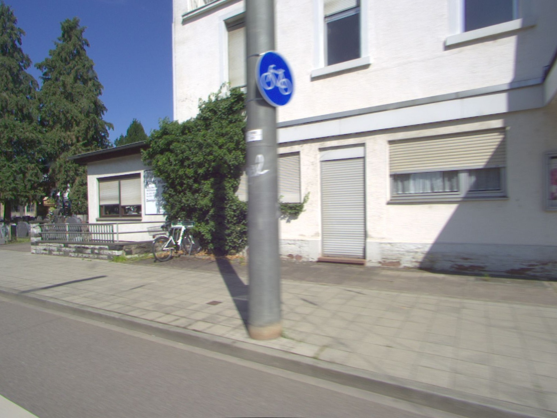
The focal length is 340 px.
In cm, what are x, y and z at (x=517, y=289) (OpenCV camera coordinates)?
(389, 127, 573)

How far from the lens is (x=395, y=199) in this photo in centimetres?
780

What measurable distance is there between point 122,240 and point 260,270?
707cm

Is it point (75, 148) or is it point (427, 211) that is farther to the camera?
point (75, 148)

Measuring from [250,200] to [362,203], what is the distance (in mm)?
3179

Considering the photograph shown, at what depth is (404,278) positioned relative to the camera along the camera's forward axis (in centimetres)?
669

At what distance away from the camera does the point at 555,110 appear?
6409 mm

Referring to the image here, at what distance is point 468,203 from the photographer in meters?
7.03

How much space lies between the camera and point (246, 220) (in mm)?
9548

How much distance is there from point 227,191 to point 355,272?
14.0 feet

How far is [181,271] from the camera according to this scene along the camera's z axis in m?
7.98

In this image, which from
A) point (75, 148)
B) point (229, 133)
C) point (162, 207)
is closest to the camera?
point (229, 133)

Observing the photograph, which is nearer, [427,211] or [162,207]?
[427,211]

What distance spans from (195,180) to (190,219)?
112 centimetres

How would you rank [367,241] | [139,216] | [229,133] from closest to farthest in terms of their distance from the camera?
1. [229,133]
2. [367,241]
3. [139,216]

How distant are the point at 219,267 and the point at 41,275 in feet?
20.1

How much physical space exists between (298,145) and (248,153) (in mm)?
1549

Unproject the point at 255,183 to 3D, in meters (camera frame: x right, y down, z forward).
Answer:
(-0.67, -0.70, 9.63)

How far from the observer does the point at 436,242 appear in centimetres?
731

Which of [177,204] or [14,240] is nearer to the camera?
[177,204]

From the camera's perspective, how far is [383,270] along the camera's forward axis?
748 cm

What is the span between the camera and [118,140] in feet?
90.2

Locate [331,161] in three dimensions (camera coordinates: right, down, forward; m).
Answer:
(1.29, -1.13, 8.49)
